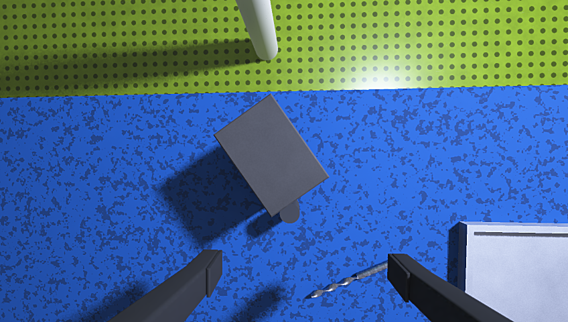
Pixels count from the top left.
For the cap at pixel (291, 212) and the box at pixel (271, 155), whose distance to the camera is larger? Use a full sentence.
Between the cap at pixel (291, 212) and the box at pixel (271, 155), the object deeper in the scene is the cap.
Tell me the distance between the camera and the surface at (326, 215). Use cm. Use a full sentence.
Relative to the camera, the surface at (326, 215) sits at a depth of 22.4 centimetres.
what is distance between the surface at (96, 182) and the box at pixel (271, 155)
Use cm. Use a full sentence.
Measured point to point, the surface at (96, 182) and the box at pixel (271, 155) are 17.3 centimetres apart.
